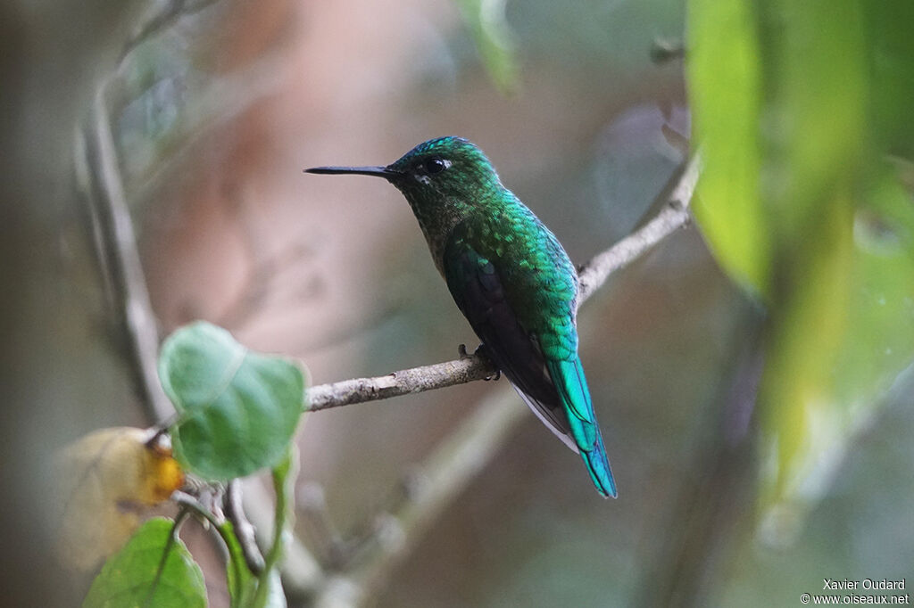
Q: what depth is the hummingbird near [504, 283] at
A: 29.2cm.
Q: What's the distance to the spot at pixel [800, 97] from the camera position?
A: 19.5cm.
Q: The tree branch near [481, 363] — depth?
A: 27.2cm.
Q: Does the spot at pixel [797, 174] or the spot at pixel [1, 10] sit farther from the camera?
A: The spot at pixel [1, 10].
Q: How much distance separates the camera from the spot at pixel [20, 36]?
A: 25.6cm.
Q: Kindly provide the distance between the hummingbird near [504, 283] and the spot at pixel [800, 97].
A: 11.0cm.
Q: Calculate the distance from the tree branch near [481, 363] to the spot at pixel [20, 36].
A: 12.0cm.
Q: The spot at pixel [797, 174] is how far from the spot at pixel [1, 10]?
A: 16.7cm.
